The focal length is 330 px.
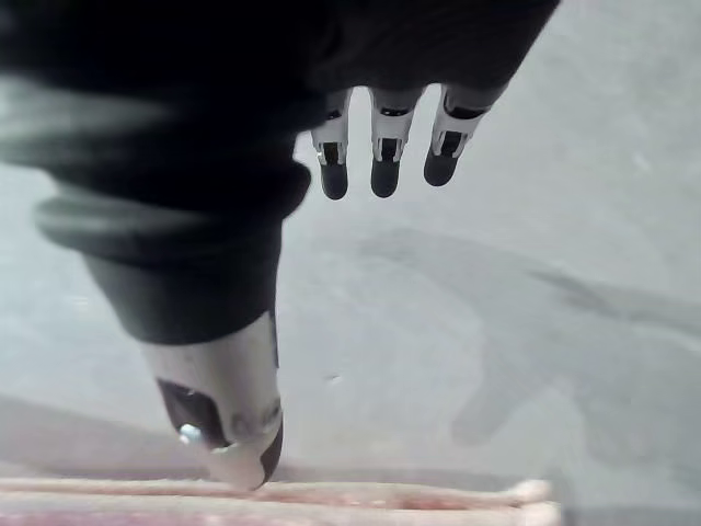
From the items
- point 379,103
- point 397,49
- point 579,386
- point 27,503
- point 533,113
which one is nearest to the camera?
point 397,49

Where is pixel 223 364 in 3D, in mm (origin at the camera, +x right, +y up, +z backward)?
(-24, -18, -68)

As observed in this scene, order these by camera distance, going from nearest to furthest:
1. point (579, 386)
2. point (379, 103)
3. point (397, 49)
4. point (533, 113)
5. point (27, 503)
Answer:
point (397, 49) → point (379, 103) → point (27, 503) → point (579, 386) → point (533, 113)

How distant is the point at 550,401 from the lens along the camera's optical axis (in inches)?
7.89

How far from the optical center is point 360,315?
0.195 metres

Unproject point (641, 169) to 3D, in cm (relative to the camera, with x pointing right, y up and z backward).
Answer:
(23.4, 8.4, -25.4)

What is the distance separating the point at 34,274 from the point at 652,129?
1.460 feet

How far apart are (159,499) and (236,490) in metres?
0.034

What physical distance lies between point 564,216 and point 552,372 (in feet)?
0.359

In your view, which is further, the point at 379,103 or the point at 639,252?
the point at 639,252

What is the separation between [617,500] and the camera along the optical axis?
0.193 metres

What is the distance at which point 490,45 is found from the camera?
2.67 inches

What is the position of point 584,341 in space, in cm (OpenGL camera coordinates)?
(15.8, -4.2, -21.3)

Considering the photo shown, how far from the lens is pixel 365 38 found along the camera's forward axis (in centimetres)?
5.7

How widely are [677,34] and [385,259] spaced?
0.386 metres

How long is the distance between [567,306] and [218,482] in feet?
0.757

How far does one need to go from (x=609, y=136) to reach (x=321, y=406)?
0.296 meters

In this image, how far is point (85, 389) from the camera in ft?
0.542

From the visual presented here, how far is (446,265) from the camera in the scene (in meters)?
0.211

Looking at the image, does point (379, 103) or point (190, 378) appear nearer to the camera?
point (190, 378)

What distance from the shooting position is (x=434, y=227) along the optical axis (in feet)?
0.708

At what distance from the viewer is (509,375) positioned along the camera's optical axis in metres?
0.201

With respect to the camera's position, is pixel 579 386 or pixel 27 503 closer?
pixel 27 503
